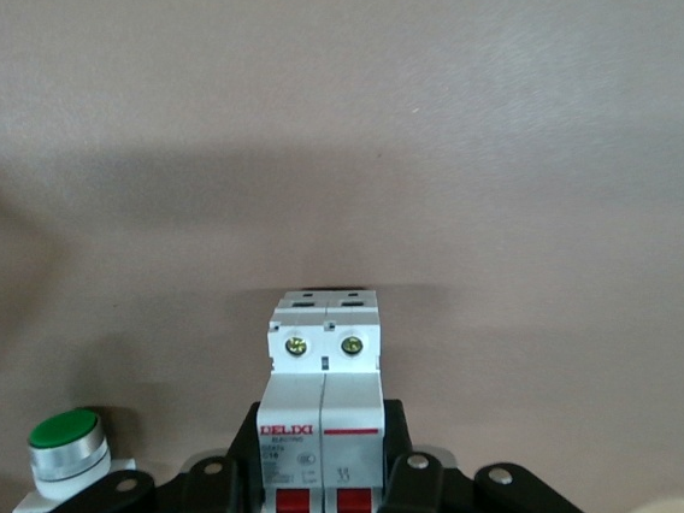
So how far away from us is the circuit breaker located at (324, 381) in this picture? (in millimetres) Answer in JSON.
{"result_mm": 147}
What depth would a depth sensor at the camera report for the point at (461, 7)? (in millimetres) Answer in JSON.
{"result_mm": 167}
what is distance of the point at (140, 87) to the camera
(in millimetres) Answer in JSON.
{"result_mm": 178}
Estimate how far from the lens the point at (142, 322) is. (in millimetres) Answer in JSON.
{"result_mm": 201}
